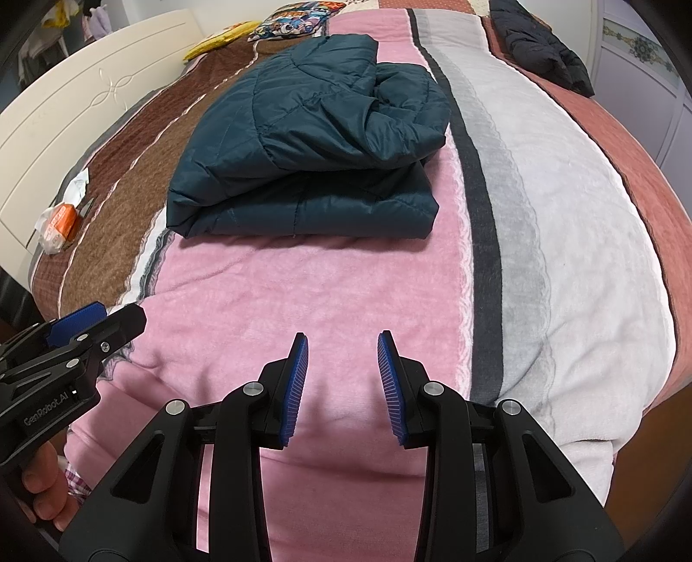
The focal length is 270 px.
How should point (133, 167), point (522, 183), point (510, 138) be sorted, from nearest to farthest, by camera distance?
point (522, 183) → point (510, 138) → point (133, 167)

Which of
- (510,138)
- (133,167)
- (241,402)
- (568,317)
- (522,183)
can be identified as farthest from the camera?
(133,167)

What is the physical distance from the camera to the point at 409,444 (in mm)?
64

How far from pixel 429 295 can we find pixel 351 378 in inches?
2.89

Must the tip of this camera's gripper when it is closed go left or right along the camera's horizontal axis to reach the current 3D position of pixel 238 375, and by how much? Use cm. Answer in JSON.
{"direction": "left", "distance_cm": 7.1}

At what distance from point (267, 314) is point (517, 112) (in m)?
0.465

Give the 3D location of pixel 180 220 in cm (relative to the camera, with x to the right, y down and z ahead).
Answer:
(-15.5, -5.5, 21.4)

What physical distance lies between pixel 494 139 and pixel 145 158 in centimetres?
59.8

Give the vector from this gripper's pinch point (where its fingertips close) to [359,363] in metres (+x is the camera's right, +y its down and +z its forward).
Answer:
(0.009, 0.015, 0.025)

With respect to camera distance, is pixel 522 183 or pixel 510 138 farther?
pixel 510 138

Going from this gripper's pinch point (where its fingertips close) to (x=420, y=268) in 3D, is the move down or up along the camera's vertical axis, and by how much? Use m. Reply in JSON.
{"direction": "up", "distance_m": 0.044}

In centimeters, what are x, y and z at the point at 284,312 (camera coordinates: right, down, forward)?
(-4.1, 2.3, 18.0)

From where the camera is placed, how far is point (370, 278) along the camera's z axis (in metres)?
0.183

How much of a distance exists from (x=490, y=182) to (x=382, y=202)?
0.112 metres

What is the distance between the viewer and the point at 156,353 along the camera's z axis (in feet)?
0.573

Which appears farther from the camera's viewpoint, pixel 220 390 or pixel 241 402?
pixel 220 390

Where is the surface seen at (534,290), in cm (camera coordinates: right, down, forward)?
(13.8, 0.9, 15.5)

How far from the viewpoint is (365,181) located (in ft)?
0.647

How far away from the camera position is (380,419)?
0.135 metres

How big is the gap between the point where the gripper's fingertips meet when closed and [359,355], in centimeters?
3.1

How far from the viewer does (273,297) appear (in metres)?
0.188

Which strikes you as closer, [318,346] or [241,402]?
[241,402]

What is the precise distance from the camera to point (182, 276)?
8.28 inches

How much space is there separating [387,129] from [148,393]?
272 mm

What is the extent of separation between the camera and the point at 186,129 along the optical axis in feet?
1.331

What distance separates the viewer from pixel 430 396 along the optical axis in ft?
0.233

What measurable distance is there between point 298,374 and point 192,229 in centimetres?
19.8
